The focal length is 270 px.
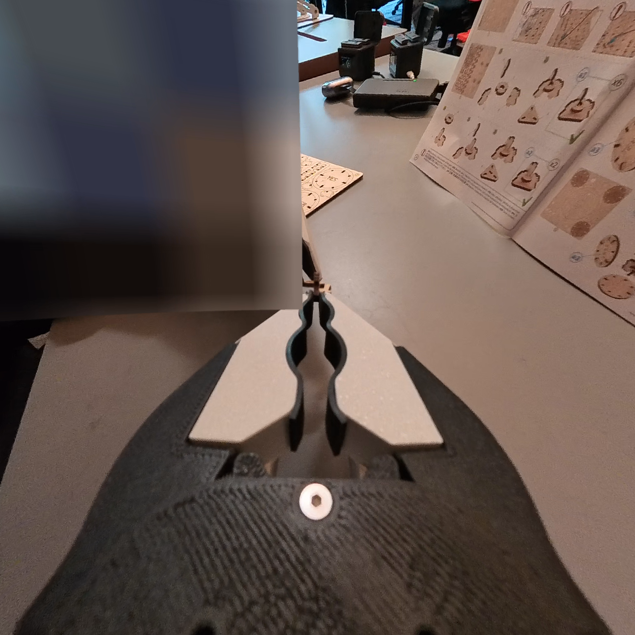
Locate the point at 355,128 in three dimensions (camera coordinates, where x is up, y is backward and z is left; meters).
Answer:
(0.308, -0.435, -0.062)

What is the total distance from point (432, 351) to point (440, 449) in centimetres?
14.1

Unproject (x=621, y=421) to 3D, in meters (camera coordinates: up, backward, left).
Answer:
(-0.059, -0.151, -0.173)

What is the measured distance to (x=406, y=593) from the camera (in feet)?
0.13

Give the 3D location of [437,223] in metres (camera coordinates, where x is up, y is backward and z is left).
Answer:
(0.097, -0.273, -0.123)

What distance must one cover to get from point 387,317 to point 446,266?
0.257 feet

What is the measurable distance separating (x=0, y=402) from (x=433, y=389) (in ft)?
1.14

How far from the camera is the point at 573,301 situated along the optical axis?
199mm

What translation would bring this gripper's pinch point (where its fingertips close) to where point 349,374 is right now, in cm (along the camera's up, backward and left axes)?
(-3.2, 7.0, -1.0)

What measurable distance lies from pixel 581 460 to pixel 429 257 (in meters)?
0.17

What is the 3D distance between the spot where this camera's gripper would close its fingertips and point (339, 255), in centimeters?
12.6

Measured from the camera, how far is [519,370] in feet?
0.58

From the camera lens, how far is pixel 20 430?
0.679ft

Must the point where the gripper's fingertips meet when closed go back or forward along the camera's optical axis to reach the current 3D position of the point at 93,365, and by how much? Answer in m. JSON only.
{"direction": "forward", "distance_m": 0.081}

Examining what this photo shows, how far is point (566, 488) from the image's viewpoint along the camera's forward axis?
13.8cm

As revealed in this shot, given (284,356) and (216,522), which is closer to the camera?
(216,522)

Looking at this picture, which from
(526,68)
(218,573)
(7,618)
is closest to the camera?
(218,573)

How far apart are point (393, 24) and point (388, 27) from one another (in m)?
3.78

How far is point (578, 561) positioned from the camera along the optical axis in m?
0.12

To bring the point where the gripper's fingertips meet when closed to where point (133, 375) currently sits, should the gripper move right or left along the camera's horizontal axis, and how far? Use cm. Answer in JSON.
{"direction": "left", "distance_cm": 15.3}

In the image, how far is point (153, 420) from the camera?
6.9 centimetres

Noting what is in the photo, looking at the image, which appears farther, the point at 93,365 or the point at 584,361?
the point at 93,365

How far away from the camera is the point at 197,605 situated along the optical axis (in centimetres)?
3.9

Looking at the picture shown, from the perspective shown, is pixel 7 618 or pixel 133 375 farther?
pixel 133 375

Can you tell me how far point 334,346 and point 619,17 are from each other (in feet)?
0.92

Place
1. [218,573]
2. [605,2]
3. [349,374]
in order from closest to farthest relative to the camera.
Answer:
1. [218,573]
2. [349,374]
3. [605,2]

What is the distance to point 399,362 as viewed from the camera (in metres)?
0.09
